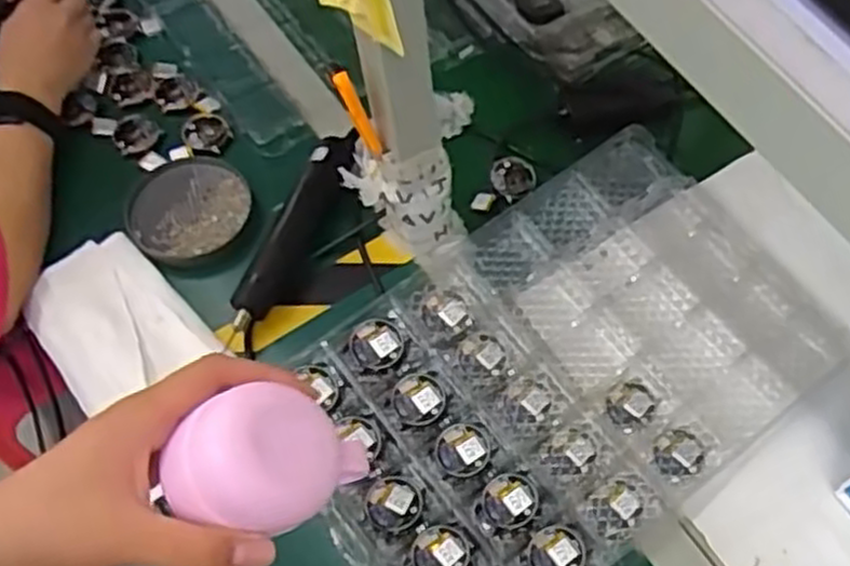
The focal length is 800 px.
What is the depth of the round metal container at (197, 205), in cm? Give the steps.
Endpoints: (126, 212), (252, 211)
Physical span ≈ 11.9 cm
Span in pixels = √((252 − 126)² + (212 − 211)²) = 126 px
Distance from the camera = focal length × physical span / span in pixels = 800 × 11.9 / 126 = 75.6 cm
